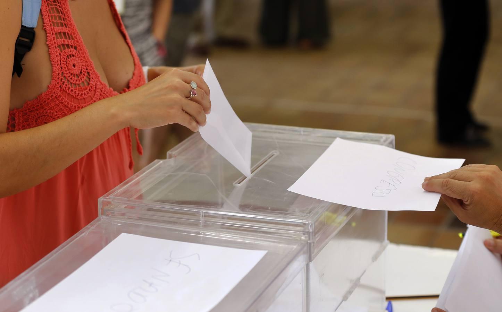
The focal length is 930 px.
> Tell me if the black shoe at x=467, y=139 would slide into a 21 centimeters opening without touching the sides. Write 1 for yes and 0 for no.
1
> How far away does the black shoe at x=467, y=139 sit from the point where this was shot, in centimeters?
408.2 centimeters
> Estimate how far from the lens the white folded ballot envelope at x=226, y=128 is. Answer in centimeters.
157.8 centimeters
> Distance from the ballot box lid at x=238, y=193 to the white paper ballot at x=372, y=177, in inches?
9.0 inches
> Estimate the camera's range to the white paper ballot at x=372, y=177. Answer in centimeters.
153.3 centimeters
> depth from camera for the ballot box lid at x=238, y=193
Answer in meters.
1.489 meters
